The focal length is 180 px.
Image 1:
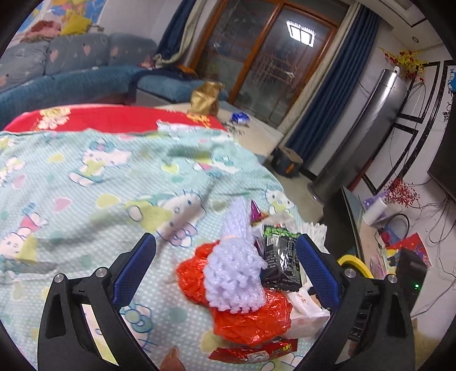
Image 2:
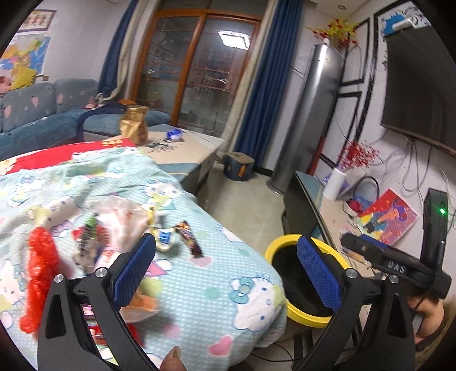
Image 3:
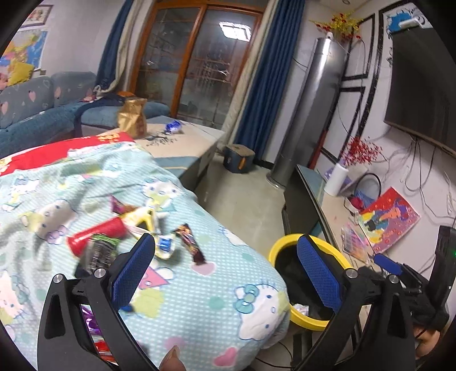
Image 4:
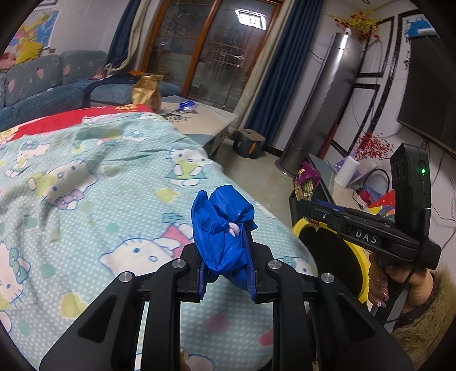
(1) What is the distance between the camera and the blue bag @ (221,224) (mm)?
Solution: around 99 mm
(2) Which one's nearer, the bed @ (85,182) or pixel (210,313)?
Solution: pixel (210,313)
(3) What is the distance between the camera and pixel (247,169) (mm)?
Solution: around 1647 mm
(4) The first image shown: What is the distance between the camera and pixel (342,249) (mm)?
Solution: around 816 mm
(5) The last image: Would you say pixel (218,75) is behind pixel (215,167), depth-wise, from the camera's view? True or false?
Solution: true
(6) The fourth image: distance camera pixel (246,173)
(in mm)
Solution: around 1576 mm
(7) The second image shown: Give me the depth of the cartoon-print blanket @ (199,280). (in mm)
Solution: around 208 mm
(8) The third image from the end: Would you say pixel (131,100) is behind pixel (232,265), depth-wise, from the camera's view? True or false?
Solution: true
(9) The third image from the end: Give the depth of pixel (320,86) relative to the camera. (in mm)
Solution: around 1367 mm
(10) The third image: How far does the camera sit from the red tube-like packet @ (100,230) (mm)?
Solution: around 192 mm
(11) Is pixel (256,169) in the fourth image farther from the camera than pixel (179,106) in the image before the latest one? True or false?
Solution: false
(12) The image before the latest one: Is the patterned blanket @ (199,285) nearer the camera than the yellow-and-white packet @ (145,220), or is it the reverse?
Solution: the patterned blanket
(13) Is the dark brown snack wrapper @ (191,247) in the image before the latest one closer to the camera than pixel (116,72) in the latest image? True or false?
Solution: true
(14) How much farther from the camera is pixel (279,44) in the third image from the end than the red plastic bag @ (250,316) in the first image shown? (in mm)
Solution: 1364 mm
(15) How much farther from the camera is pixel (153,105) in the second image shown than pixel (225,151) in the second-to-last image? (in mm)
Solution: 426 mm
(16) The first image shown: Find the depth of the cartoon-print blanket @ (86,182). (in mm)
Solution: around 205 mm
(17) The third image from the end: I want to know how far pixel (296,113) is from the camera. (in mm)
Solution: around 1618 mm
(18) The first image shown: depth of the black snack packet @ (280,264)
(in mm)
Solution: around 165 mm
